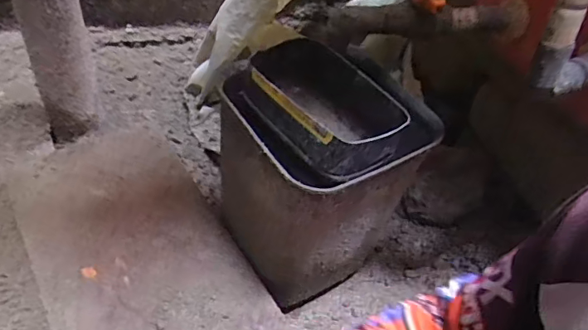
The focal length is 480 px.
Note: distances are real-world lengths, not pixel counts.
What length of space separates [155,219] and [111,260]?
0.089 meters

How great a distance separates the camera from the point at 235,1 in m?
0.833

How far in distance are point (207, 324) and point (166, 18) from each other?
2.441 ft

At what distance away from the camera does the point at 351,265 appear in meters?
0.728

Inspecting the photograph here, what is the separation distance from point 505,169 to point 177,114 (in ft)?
2.101

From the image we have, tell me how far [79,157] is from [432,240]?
620mm

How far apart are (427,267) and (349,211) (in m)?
0.310

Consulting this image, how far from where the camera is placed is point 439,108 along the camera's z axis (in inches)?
40.74

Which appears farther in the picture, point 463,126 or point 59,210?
point 463,126

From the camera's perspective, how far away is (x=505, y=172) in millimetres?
843

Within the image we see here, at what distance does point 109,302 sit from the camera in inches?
25.30

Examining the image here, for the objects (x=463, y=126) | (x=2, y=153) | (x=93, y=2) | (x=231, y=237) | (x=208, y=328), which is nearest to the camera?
(x=208, y=328)

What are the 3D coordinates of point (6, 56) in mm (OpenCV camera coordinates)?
(-591, -222, 988)

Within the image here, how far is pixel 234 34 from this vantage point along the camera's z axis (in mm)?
863

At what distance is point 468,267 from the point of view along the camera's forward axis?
2.685ft

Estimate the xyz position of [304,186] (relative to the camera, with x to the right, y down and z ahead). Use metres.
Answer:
(0.011, 0.023, 0.496)

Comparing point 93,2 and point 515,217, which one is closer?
point 515,217

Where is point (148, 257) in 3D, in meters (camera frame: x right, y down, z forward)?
(-0.210, 0.134, 0.695)

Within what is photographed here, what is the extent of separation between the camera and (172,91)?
1043 millimetres

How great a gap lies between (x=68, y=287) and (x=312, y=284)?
1.108ft

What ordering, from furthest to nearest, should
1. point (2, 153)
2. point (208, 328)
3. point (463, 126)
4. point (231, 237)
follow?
1. point (463, 126)
2. point (2, 153)
3. point (231, 237)
4. point (208, 328)

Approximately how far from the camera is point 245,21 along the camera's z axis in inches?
33.21

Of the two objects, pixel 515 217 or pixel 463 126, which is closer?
pixel 515 217
